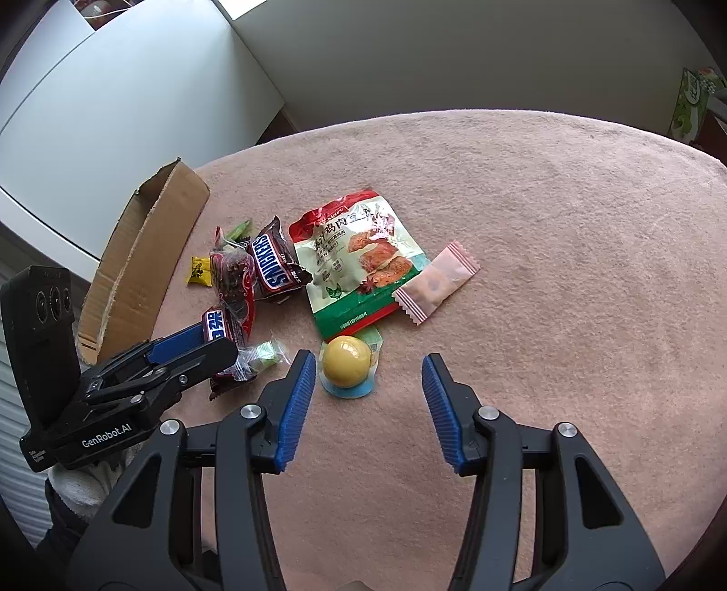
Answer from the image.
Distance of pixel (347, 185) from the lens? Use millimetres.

approx. 210 millimetres

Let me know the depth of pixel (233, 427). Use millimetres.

approx. 66 millimetres

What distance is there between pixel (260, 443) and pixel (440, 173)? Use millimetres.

approx. 190 millimetres

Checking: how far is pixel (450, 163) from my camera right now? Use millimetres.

approx. 183 millimetres

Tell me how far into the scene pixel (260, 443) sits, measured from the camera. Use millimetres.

approx. 65 millimetres

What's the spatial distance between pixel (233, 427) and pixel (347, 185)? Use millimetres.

approx. 189 millimetres

